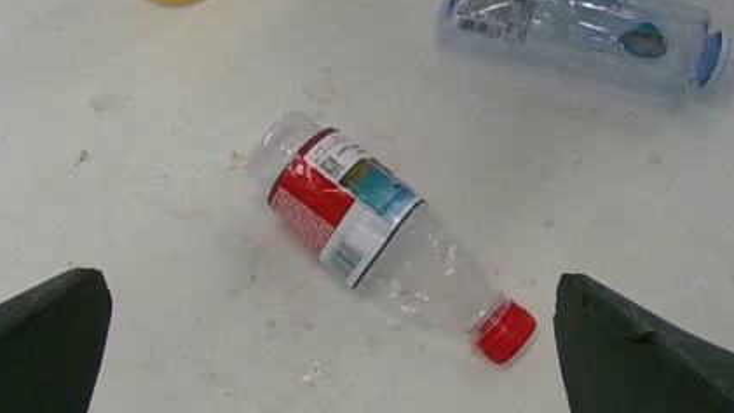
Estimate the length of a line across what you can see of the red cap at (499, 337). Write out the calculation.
Real size: about 3.2 cm
Edge pixels: (484, 353), (527, 310)
Size in the image = sqrt((527 - 484)^2 + (353 - 310)^2) = 61 px
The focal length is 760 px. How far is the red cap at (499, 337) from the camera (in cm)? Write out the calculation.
Distance from the camera = focal length * real size / size in the image = 760 * 3.2 / 61 = 39.9 cm
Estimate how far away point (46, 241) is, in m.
0.439
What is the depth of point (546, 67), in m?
0.480
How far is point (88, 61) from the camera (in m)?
0.487
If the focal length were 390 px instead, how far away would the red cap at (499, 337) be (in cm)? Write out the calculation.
Distance from the camera = focal length * real size / size in the image = 390 * 3.2 / 61 = 20.5 cm
